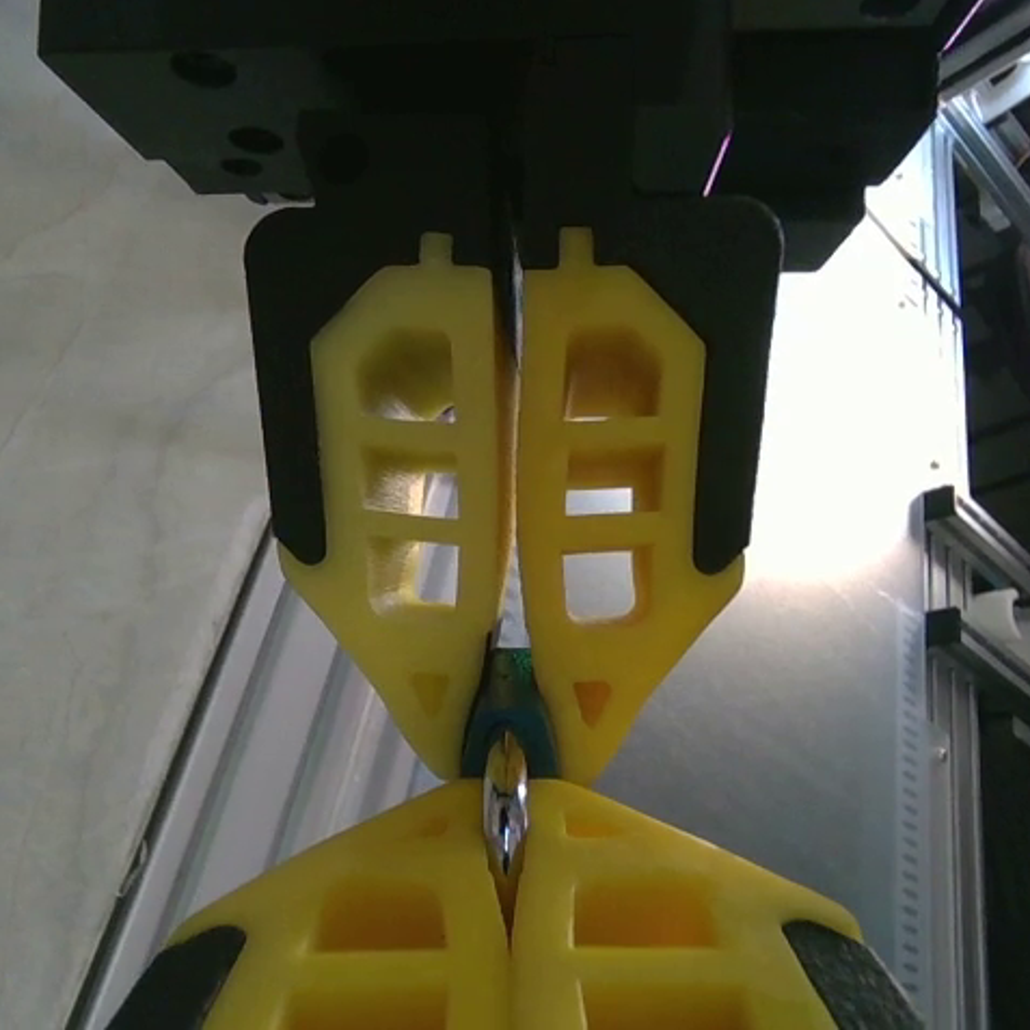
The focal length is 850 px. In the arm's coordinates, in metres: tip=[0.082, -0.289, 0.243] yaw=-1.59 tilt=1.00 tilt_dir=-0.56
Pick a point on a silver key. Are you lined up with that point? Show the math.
Silver key: pixel (508, 810)
Spot straight below the gripper: (44, 829)
Gap right in the image ≈ -0.008 m (measured parallel to the ground, though from here the point appears right of the landing spot)
Gap up in the image ≈ 0.003 m
Image right, in the arm's axes = (cos(yaw), sin(yaw)) = (cos(-1.59), sin(-1.59)) = (-0.019, -1.000)
Image up, in the arm's axes = (-sin(yaw), cos(yaw)) = (1.000, -0.019)
Move = gap right * image right + gap up * image up = -0.008 * (-0.019, -1.000) + 0.003 * (1.000, -0.019) = (0.003, 0.008) m
New position = tip + move = (0.082, -0.289) + (0.003, 0.008) = (0.085, -0.281) m
Distance to move = sqrt(0.003^2 + 0.008^2) = 0.009 m
Lined up (within 0.02 m)? 0.009 < 0.02, so yes
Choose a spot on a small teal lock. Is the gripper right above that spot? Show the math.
Small teal lock: pixel (510, 702)
Spot straight below the gripper: (44, 829)
Gap right in the image ≈ 0.000 m
Gap up in the image ≈ 0.015 m
Image right, in the arm's axes = (cos(yaw), sin(yaw)) = (cos(-1.59), sin(-1.59)) = (-0.019, -1.000)
Image up, in the arm's axes = (-sin(yaw), cos(yaw)) = (1.000, -0.019)
Move = gap right * image right + gap up * image up = 0.000 * (-0.019, -1.000) + 0.015 * (1.000, -0.019) = (0.015, 0.000) m
New position = tip + move = (0.082, -0.289) + (0.015, 0.000) = (0.097, -0.289) m
Distance to move = sqrt(0.015^2 + 0.000^2) = 0.015 m
Lined up (within 0.02 m)? 0.015 < 0.02, so yes
